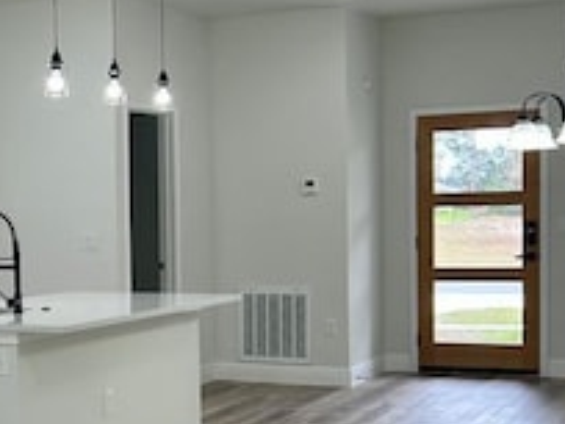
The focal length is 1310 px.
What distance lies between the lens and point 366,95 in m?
10.3

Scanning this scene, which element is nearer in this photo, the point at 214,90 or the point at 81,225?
the point at 81,225

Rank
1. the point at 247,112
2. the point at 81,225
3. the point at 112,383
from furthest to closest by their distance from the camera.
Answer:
the point at 247,112 → the point at 81,225 → the point at 112,383

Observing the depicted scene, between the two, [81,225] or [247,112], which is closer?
[81,225]

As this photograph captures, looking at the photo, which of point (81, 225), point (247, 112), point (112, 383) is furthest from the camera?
point (247, 112)

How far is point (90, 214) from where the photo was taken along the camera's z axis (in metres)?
8.56

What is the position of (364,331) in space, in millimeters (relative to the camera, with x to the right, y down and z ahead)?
(611, 917, 10256)

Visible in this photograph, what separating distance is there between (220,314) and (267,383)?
2.17ft

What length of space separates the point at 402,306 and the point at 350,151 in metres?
1.49

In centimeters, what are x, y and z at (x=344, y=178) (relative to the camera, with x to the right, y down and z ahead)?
(44, -24, 985)

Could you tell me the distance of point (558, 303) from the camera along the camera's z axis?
1031 cm

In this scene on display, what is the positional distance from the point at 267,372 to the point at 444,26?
2.99 meters

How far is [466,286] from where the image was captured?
34.7 ft

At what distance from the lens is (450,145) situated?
10.6 metres

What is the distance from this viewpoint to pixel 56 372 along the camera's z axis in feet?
18.5

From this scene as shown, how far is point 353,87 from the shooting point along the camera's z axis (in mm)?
9989

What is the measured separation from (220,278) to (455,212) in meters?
1.89

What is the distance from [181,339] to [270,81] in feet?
11.7

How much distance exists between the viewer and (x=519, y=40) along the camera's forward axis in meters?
10.3

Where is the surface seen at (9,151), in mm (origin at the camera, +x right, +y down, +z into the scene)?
(-1826, -420, 8685)

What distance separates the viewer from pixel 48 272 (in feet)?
28.5

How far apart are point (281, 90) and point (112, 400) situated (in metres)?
4.36

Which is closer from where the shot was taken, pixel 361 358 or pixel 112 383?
pixel 112 383
